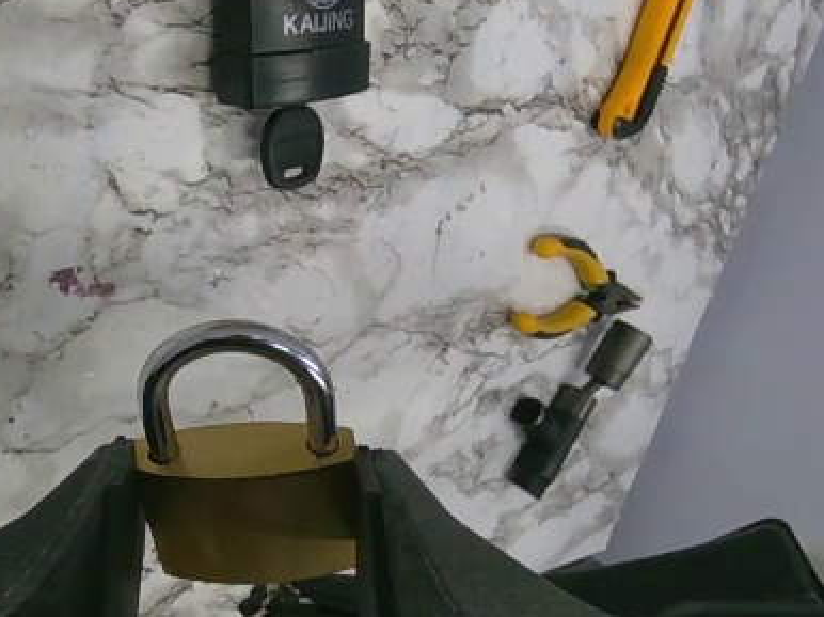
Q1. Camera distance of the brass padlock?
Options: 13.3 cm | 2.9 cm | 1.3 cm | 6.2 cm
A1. 13.3 cm

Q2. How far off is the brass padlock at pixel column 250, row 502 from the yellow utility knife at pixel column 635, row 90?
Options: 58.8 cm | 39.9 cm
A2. 39.9 cm

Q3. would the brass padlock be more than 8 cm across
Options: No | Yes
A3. No

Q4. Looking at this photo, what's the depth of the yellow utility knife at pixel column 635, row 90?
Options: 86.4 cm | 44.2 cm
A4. 44.2 cm

